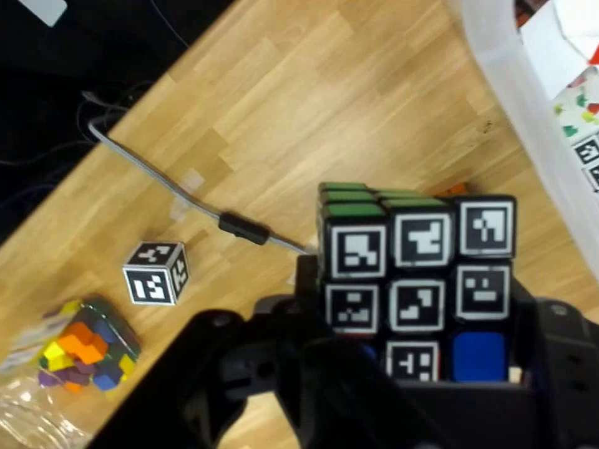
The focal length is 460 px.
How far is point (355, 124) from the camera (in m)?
0.482
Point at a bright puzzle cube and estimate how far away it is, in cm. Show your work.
Location: (417, 250)
Endpoints: (319, 280), (510, 285)
Span in the image = sqrt((510 - 319)**2 + (285 - 280)**2) = 191 px
Actual span ~ 5.6 cm
Depth = focal length * actual span / span in the image = 460 * 5.6 / 191 = 13.5 cm
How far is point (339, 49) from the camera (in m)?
0.445
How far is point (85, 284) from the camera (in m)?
0.616
